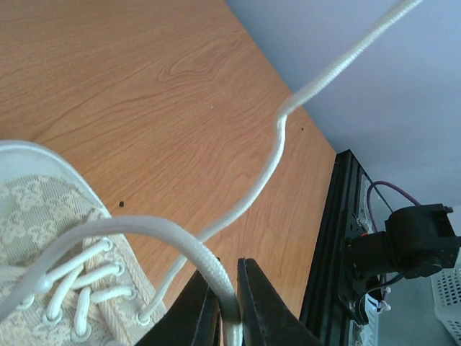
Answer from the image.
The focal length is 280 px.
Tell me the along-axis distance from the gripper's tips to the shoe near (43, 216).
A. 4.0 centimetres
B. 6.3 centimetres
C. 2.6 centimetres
B
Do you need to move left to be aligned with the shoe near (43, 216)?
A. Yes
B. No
A
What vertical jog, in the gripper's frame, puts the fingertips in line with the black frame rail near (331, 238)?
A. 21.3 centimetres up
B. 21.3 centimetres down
B
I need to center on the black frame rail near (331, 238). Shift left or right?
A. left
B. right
B
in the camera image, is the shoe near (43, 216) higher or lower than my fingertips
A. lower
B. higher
B
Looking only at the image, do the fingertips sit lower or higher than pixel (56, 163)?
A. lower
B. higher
A
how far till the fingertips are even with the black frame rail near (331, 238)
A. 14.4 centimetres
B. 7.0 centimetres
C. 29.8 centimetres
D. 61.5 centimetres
C
